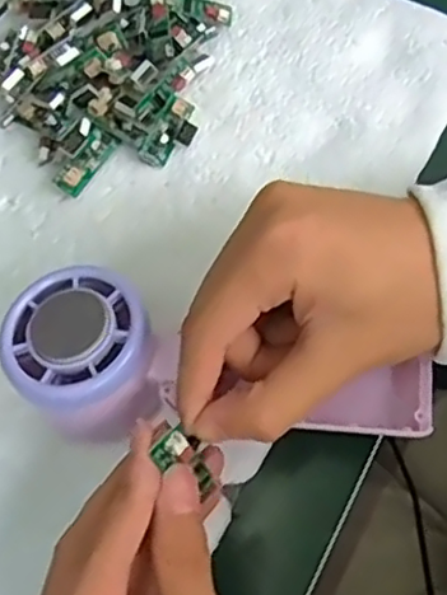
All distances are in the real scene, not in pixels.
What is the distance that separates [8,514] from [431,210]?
0.687 feet

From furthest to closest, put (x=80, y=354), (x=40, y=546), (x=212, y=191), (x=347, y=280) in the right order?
(x=212, y=191), (x=40, y=546), (x=80, y=354), (x=347, y=280)

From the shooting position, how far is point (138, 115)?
1.261 feet

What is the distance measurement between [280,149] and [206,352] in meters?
0.141

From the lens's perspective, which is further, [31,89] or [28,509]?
[31,89]

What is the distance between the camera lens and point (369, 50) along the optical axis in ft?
1.283

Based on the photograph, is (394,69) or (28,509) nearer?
(28,509)

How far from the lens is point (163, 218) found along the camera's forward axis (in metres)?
0.373

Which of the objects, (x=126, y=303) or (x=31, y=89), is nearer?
(x=126, y=303)

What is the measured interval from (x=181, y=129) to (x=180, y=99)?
0.78 inches

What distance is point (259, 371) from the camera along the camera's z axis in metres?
0.296

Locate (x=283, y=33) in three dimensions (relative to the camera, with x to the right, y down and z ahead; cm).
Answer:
(3.2, -14.6, 40.0)

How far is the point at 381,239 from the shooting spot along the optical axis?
268mm

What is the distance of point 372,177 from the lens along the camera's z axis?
37.2 cm

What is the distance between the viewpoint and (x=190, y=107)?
0.387 meters

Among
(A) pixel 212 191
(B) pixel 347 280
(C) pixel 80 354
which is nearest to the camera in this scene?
(B) pixel 347 280

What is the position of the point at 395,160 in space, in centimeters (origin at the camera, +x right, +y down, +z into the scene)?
(8.7, -6.9, 37.0)

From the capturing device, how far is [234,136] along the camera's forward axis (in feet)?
1.258

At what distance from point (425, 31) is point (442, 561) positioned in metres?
0.322

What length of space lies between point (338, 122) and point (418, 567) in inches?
10.34

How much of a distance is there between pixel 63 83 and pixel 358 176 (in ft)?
0.521

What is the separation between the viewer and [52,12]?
404 mm

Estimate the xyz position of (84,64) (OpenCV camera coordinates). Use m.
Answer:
(-0.071, -0.120, 0.381)
